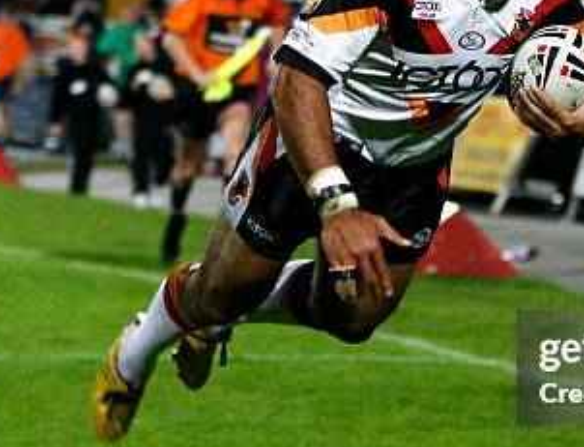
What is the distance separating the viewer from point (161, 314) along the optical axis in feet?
29.2

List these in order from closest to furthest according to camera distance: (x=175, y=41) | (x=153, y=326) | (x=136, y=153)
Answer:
(x=153, y=326)
(x=175, y=41)
(x=136, y=153)

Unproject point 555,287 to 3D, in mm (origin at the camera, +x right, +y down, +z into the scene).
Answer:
(1934, 468, 17772)

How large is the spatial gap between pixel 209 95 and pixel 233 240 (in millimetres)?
9212

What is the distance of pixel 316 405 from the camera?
39.7 feet

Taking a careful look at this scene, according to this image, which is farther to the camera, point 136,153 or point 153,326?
point 136,153

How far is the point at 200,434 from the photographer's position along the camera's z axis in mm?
11208

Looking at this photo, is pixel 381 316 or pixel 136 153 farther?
pixel 136 153

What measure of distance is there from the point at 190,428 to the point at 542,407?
135 inches

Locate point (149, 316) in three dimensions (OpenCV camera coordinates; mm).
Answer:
(-523, 342, 8998)

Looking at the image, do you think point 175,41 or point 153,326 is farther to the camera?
point 175,41

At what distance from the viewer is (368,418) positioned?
1171 cm

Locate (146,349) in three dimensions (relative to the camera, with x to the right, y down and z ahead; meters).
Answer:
(-0.54, 0.46, 9.01)

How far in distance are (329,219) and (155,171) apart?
21.3 metres

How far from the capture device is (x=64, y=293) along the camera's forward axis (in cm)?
1664

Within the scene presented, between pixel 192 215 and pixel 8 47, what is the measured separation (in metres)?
10.9

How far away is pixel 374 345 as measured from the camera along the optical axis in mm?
14292

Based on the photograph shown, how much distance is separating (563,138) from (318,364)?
6.21m

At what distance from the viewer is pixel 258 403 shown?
39.9 ft

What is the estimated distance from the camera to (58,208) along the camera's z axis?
970 inches

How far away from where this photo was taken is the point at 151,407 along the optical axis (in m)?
12.0

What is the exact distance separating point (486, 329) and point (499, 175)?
10.1 metres

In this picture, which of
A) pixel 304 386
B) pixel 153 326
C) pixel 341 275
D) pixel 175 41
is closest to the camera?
pixel 341 275
